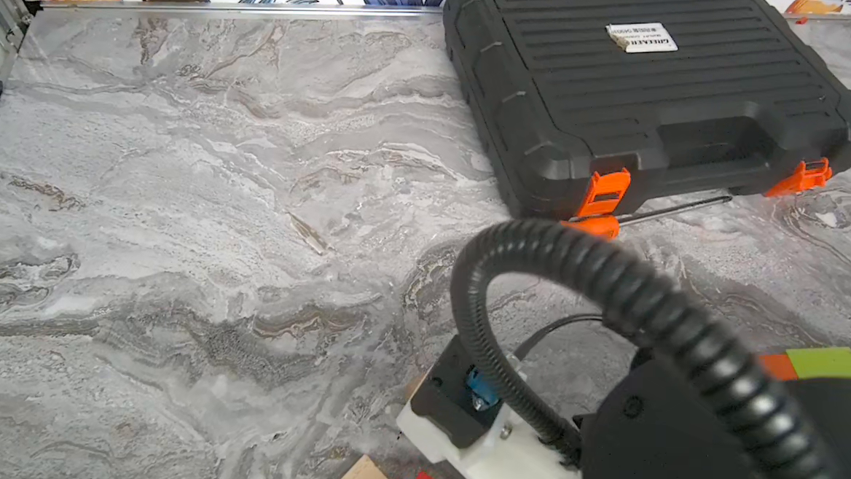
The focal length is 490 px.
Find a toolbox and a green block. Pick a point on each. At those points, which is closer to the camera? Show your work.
Toolbox: pixel (644, 87), depth: about 45.4 cm
Green block: pixel (828, 360), depth: about 40.0 cm
Compare the depths: 40.0 < 45.4
Closer: green block
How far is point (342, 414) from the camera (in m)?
0.355
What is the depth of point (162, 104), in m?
0.489
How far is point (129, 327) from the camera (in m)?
0.372
